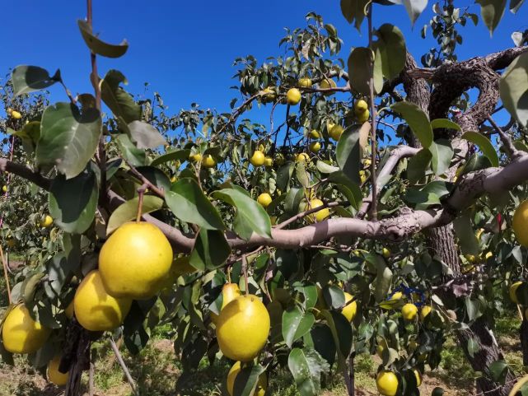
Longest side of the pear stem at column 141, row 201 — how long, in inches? 1.7 in
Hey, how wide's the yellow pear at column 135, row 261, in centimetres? 7.9 cm
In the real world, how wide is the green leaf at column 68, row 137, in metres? 0.064 m
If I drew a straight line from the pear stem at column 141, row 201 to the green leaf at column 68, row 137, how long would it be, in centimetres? 10.3 cm
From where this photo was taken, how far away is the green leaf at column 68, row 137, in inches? 19.9 in
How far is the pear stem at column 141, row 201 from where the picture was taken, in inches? 22.0 in
